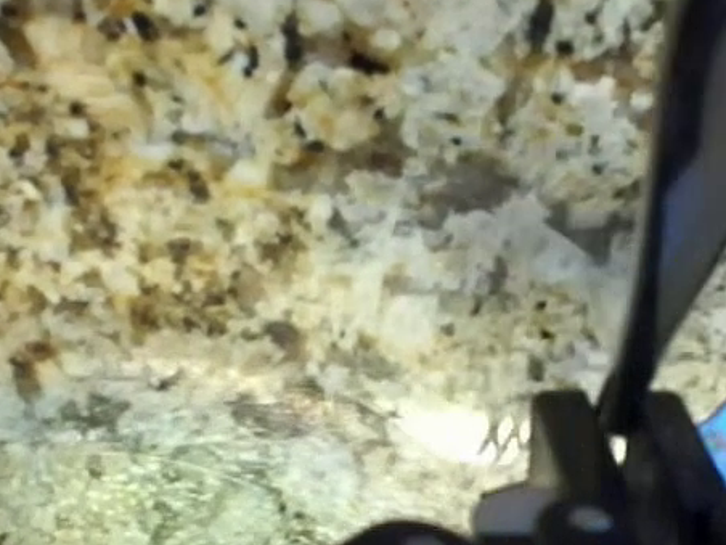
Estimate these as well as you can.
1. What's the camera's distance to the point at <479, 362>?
10.4 inches
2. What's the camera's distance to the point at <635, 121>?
9.5 inches
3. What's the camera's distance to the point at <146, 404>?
10.8 inches
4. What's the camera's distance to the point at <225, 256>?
10.2 inches
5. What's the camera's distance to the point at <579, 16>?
9.2 inches
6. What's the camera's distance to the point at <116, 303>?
10.4 inches
